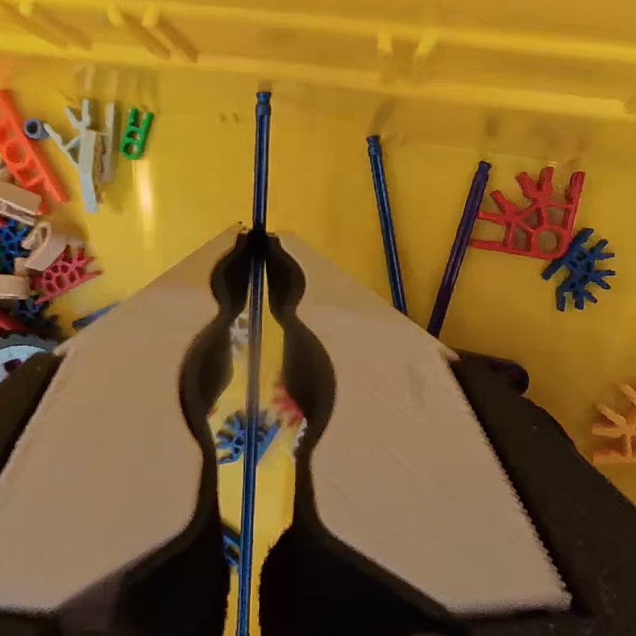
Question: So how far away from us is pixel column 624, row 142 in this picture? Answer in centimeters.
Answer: ~14.5 centimeters

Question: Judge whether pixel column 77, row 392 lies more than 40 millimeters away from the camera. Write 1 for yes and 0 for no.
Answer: 1

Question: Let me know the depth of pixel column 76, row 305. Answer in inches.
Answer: ~7.7 inches

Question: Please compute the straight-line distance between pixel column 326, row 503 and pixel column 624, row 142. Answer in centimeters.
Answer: ~11.2 centimeters

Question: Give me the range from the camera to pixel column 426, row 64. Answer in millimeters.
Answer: ~116 millimeters

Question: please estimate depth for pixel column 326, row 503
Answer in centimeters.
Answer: ~7.5 centimeters

